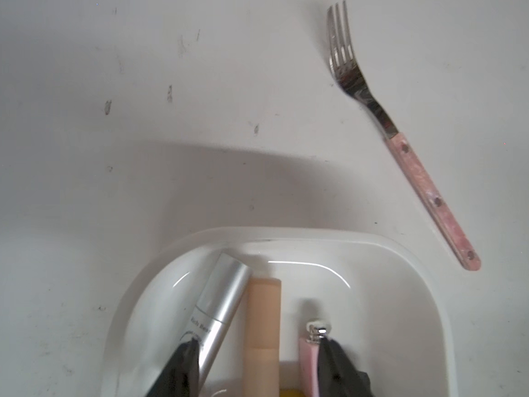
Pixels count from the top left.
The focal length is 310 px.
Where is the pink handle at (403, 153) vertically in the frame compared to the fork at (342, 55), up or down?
down

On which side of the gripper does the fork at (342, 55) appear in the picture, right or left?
right

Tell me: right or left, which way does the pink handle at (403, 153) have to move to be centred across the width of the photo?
left

